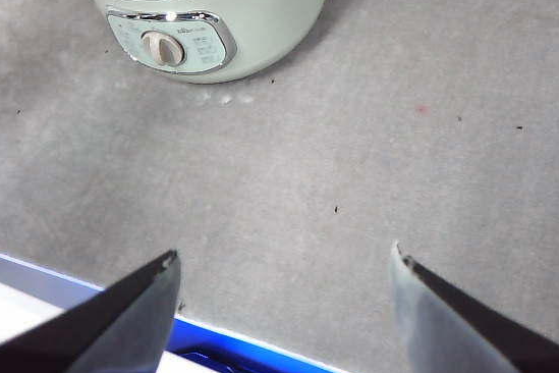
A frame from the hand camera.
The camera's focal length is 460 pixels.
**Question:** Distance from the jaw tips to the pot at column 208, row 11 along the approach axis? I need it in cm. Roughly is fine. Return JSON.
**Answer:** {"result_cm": 31}

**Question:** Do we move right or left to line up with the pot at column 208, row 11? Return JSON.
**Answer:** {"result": "left"}

